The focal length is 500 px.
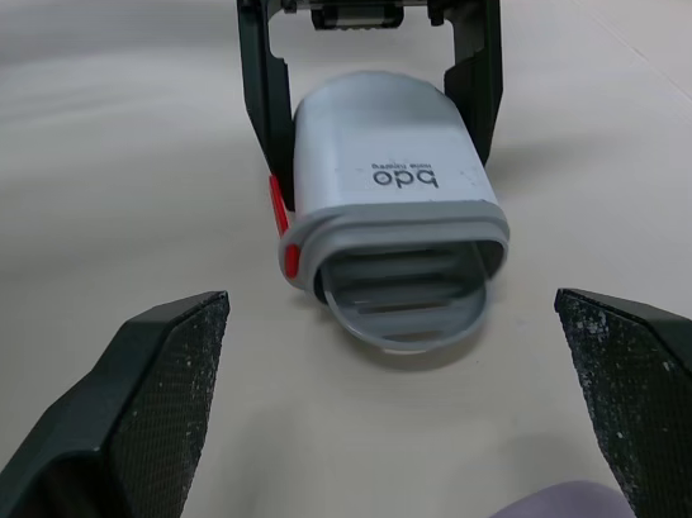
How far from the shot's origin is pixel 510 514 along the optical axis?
10.4 cm

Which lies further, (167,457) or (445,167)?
(445,167)

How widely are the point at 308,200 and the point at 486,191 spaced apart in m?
0.049

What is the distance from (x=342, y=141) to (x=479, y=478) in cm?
9.8

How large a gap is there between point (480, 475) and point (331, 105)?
11.6 centimetres

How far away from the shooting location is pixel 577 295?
0.096m

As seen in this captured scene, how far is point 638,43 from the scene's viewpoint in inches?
10.74

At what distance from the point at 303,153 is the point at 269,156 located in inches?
0.68

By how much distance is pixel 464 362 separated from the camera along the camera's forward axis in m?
0.146

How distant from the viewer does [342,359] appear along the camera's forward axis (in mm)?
147

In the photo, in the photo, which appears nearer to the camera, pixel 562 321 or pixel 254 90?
pixel 562 321

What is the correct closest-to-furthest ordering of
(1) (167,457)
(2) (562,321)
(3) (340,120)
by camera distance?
1. (1) (167,457)
2. (2) (562,321)
3. (3) (340,120)

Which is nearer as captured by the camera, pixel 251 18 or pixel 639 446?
pixel 639 446

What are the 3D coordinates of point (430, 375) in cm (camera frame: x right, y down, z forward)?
(2.5, 3.4, 14.4)

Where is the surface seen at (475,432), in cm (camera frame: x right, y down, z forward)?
(3.5, 4.6, 13.0)

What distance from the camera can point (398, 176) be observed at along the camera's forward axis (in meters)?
0.137

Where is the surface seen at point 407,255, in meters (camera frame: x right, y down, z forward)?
(0.017, -0.001, 0.139)

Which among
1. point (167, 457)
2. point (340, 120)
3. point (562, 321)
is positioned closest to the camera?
point (167, 457)

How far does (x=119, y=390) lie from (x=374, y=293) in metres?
0.086

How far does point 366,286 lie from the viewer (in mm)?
139

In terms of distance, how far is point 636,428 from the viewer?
2.94 inches

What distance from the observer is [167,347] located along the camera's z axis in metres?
0.070

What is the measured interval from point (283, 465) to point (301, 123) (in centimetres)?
10.3
